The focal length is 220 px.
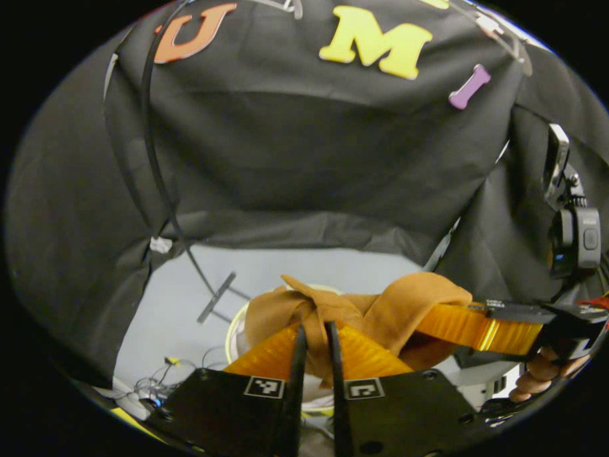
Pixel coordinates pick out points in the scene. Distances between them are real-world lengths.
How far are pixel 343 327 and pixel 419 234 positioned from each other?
0.868 meters

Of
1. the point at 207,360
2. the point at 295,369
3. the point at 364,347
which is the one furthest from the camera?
the point at 207,360

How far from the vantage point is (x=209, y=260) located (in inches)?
42.95

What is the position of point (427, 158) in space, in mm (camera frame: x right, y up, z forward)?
(449, 301, 667)

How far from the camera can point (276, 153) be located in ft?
2.260

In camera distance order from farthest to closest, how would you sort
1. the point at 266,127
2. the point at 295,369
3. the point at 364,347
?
the point at 266,127
the point at 364,347
the point at 295,369

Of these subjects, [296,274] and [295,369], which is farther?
[296,274]

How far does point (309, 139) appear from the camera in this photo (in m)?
0.640

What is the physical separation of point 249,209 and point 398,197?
0.634 m

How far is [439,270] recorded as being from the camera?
0.865m

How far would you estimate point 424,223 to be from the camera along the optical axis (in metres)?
0.810

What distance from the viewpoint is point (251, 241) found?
1.079 meters

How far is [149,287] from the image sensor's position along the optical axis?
96.1cm

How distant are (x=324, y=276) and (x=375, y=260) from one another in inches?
10.56

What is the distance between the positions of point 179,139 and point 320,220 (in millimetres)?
705

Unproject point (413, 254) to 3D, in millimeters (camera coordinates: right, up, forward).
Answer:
(492, -136, 889)

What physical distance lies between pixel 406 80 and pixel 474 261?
2.722 feet

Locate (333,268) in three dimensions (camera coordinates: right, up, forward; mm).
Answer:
(134, -217, 1009)

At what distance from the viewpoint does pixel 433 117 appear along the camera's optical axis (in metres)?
0.535

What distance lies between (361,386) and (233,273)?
105.4 centimetres

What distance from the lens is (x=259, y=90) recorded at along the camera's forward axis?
1.648ft

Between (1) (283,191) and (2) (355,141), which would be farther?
(1) (283,191)
